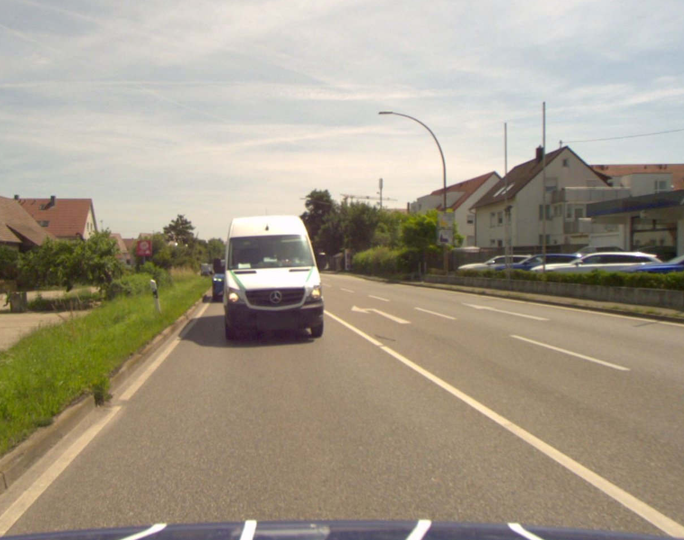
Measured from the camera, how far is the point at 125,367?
704cm

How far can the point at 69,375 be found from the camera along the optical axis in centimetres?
601

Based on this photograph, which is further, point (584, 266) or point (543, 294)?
point (584, 266)

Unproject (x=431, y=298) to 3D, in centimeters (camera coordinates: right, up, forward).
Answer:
(322, -110, 2092)

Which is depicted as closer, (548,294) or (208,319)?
(208,319)

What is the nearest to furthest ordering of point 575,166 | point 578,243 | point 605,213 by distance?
1. point 605,213
2. point 578,243
3. point 575,166

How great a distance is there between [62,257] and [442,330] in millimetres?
18160

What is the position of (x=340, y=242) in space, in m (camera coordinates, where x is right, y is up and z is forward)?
(-1.07, 4.21, 80.08)

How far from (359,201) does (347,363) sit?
60956 millimetres

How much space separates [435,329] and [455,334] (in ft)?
2.52

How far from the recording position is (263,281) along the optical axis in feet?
31.8

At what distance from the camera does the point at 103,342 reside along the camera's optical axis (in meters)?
8.93

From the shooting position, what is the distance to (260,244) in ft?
35.5

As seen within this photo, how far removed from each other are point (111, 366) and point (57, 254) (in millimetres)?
18228

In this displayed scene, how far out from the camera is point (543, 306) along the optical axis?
1722cm

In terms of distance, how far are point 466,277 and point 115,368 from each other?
2214cm

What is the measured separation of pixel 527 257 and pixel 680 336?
62.9 feet

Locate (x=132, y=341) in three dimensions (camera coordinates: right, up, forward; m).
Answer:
(-3.91, -1.32, 8.98)

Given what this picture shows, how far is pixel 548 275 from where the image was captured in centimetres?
2011

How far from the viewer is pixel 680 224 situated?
30.0m

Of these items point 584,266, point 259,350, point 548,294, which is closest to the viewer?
point 259,350

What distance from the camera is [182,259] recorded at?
50.0m

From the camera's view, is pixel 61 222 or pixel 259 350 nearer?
pixel 259 350
